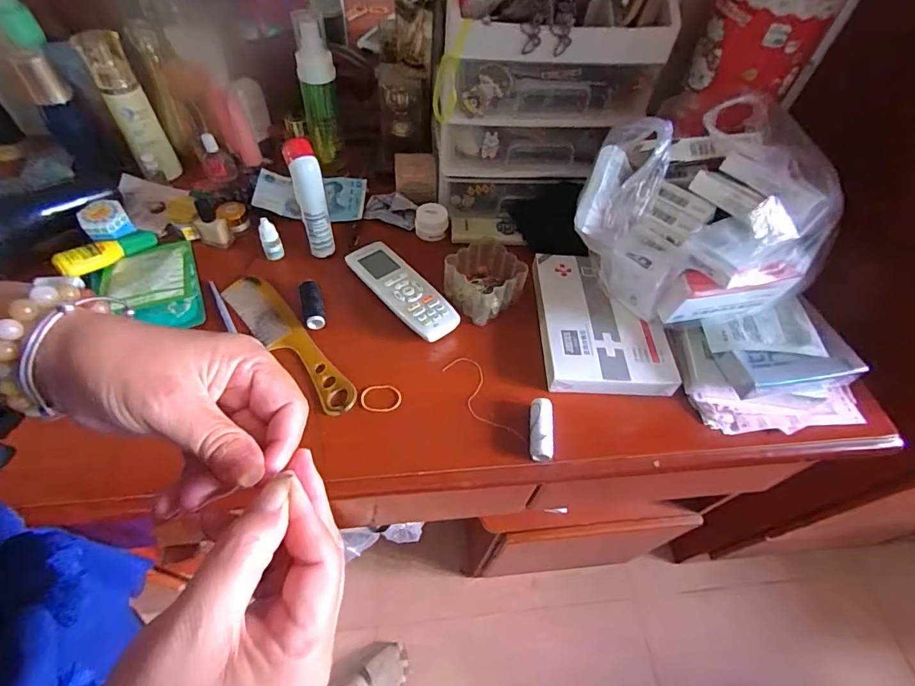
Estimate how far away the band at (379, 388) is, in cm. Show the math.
Edges: (358, 398), (402, 398)
True span parallel to the image plane: about 4.3 cm
Apparent span = 402 - 358 = 44 px
Focal length: about 450 px
Distance = focal length * true span / apparent span = 450 * 4.3 / 44 = 44.0 cm
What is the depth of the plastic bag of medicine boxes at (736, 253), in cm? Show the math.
Edges: (576, 206), (844, 205)
True span parallel to the image plane: about 25.0 cm
Apparent span = sqrt((844 - 576)^2 + (206 - 205)^2) = 268 px
Distance = focal length * true span / apparent span = 450 * 25.0 / 268 = 42.0 cm
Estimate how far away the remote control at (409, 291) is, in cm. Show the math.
Edges: (361, 247), (448, 334)
True span parallel to the image plane: about 13.8 cm
Apparent span = sqrt((448 - 361)^2 + (334 - 247)^2) = 123 px
Distance = focal length * true span / apparent span = 450 * 13.8 / 123 = 50.5 cm
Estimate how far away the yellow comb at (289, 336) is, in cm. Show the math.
Edges: (234, 281), (352, 407)
True span parallel to the image plane: about 18.0 cm
Apparent span = sqrt((352 - 234)^2 + (407 - 281)^2) = 173 px
Distance = focal length * true span / apparent span = 450 * 18.0 / 173 = 46.8 cm
